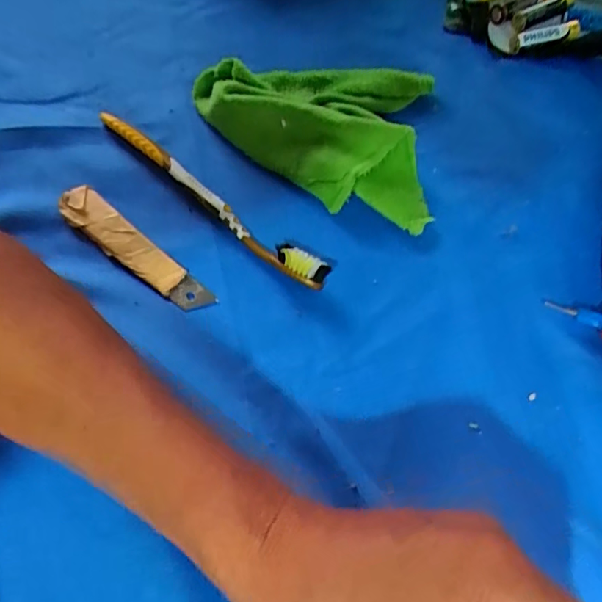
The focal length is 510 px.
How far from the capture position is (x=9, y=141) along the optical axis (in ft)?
1.072

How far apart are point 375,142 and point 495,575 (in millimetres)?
234

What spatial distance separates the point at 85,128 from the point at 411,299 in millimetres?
238

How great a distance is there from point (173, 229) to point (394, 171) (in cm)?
14.0

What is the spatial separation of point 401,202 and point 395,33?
0.505 ft

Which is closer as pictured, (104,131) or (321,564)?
(321,564)

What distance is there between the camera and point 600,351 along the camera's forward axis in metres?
0.281

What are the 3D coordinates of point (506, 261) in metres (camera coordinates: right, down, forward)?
(0.124, -0.024, 0.306)

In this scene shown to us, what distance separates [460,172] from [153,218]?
199 mm

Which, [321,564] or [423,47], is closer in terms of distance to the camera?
[321,564]

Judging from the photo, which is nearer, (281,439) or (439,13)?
(281,439)

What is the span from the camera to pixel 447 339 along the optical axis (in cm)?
28.1

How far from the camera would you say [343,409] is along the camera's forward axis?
0.880 ft

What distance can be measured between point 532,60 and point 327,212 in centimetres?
19.8

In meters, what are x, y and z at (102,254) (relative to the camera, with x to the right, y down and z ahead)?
(-0.117, -0.027, 0.299)

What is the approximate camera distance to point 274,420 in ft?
0.875

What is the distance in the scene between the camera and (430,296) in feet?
0.953

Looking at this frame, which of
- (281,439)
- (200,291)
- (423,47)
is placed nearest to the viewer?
(281,439)

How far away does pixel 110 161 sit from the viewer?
32.1 centimetres

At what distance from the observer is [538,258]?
308 mm

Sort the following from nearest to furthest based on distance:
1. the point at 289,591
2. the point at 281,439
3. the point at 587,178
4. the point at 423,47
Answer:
1. the point at 289,591
2. the point at 281,439
3. the point at 587,178
4. the point at 423,47

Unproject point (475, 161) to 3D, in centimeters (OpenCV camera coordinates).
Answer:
(11.4, -9.1, 33.2)

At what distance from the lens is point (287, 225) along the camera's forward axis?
0.309 meters
